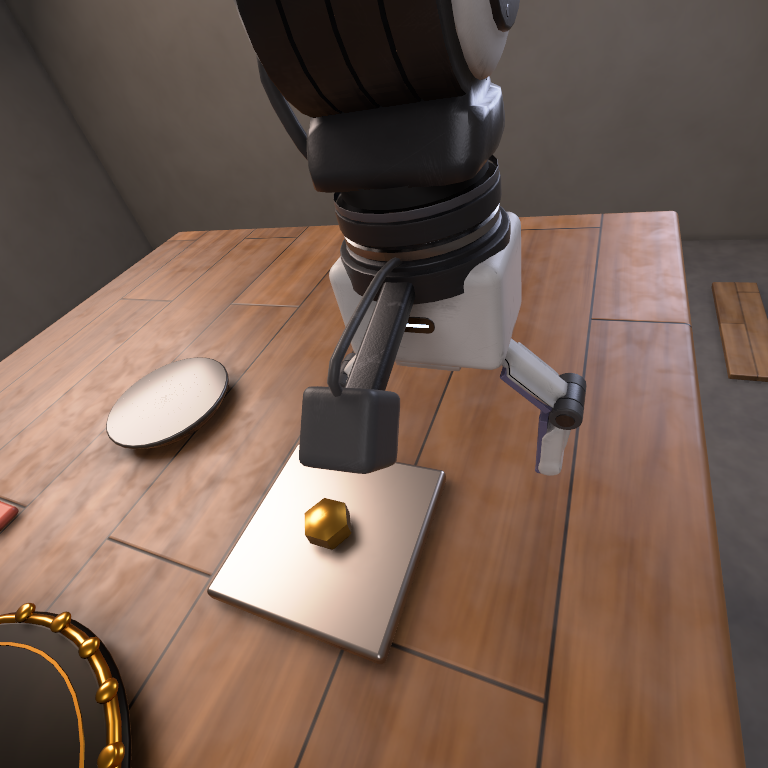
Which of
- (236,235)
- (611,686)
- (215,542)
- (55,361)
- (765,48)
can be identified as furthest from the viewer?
(765,48)

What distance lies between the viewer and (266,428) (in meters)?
0.445

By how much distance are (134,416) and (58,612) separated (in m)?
0.193

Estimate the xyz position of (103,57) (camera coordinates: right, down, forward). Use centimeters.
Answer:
(-142.7, -166.1, 227.5)

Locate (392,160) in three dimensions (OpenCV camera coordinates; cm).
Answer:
(0.3, -7.2, 14.3)

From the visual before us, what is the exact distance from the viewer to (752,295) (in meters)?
1.530

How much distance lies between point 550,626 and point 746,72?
2.004 meters

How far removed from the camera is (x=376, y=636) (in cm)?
27.2

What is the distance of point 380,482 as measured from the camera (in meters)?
0.354

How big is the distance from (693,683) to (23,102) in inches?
134.37

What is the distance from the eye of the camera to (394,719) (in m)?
0.250

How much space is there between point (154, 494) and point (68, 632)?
0.127 meters

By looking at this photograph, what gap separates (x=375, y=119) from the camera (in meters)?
0.142

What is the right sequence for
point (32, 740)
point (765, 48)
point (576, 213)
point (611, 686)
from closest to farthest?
1. point (611, 686)
2. point (32, 740)
3. point (765, 48)
4. point (576, 213)

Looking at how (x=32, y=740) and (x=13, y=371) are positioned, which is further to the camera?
(x=13, y=371)

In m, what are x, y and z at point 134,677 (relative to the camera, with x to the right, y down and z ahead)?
(-0.166, 0.195, 0.297)

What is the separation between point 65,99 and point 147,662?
3.316 meters

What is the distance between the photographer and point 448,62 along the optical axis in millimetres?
115

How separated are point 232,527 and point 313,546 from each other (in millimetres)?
84

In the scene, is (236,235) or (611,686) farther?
(236,235)

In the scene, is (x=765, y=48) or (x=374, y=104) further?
(x=765, y=48)

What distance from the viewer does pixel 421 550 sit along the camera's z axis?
31.2 centimetres

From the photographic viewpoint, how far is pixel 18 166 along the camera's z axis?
93.98 inches
